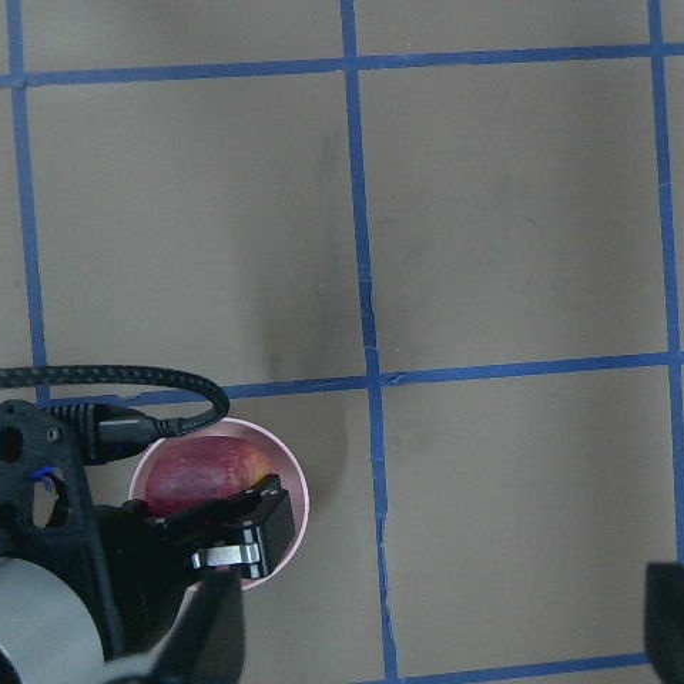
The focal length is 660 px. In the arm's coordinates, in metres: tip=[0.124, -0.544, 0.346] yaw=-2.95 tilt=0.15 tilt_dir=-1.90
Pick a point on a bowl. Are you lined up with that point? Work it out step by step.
Bowl: at (265, 441)
Where the gripper would land: (378, 431)
Error right in the picture: about -0.080 m
Error up in the picture: about -0.001 m
Picture right, in the arm's axes = (cos(yaw), sin(yaw)) = (cos(-2.95), sin(-2.95)) = (-0.982, -0.190)
Picture up, in the arm's axes = (-sin(yaw), cos(yaw)) = (0.190, -0.982)
Move = error right * picture right + error up * picture up = -0.080 * (-0.982, -0.190) + (-0.001) * (0.190, -0.982) = (0.078, 0.016) m
Goal = tip + move = (0.124, -0.544) + (0.078, 0.016) = (0.202, -0.528) m
Length of the move = sqrt(0.078^2 + 0.016^2) = 0.080 m
Lined up (within 0.02 m)? 0.080 >= 0.02, so no
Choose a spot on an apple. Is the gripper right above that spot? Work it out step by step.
Apple: at (195, 470)
Where the gripper would land: (378, 431)
Error right in the picture: about -0.118 m
Error up in the picture: about -0.013 m
Picture right, in the arm's axes = (cos(yaw), sin(yaw)) = (cos(-2.95), sin(-2.95)) = (-0.982, -0.190)
Picture up, in the arm's axes = (-sin(yaw), cos(yaw)) = (0.190, -0.982)
Move = error right * picture right + error up * picture up = -0.118 * (-0.982, -0.190) + (-0.013) * (0.190, -0.982) = (0.113, 0.035) m
Goal = tip + move = (0.124, -0.544) + (0.113, 0.035) = (0.237, -0.509) m
Length of the move = sqrt(0.113^2 + 0.035^2) = 0.118 m
Lined up (within 0.02 m)? 0.118 >= 0.02, so no
